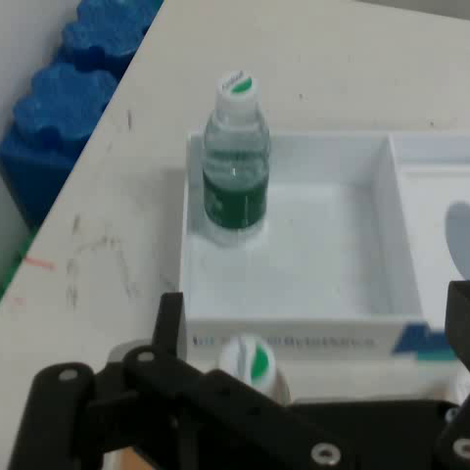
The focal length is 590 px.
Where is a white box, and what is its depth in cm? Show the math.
Position in the image: (346, 273)
Edge pixels: (353, 132), (353, 356)
Span in pixels = 356 - 132 = 224 px
Actual span ~ 21.0 cm
Depth = focal length * actual span / span in pixels = 590 * 21.0 / 224 = 55.3 cm
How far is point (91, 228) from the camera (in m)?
0.605
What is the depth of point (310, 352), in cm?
50.6
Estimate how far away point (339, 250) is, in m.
0.584
